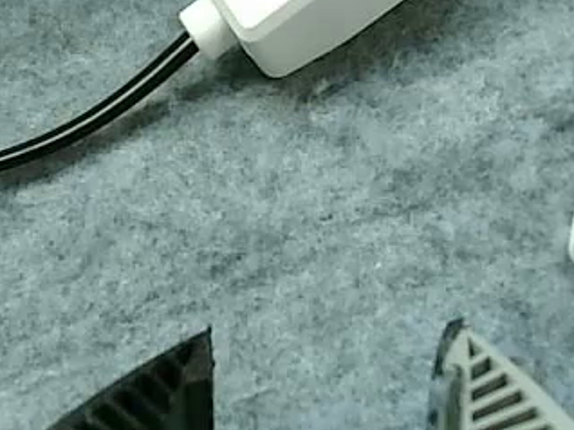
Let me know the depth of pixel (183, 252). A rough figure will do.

150 millimetres.

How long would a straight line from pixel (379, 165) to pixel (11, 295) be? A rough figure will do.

73 millimetres.

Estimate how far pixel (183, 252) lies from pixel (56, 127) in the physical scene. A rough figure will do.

37 millimetres.

